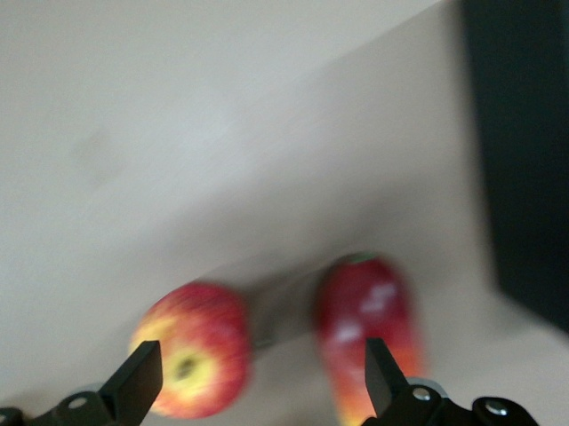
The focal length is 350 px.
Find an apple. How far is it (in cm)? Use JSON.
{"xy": [191, 360], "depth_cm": 18.1}
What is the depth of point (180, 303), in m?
0.194
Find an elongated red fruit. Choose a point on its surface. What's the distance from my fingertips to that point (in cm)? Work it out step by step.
Where the fingertips would meet: at (265, 346), depth ≈ 16.4 cm
Elongated red fruit: at (366, 314), depth ≈ 19.6 cm
Forward = object depth - fingertip depth = 19.6 - 16.4 = 3.2 cm
Right of the fingertips ≈ 5.6 cm
Down from the fingertips ≈ -0.6 cm
Total distance = √(forward² + right² + down²) = √(3.2² + 5.6² + (-0.6)²) = 6.5 cm
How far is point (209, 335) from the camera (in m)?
0.181
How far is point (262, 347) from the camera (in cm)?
24.8
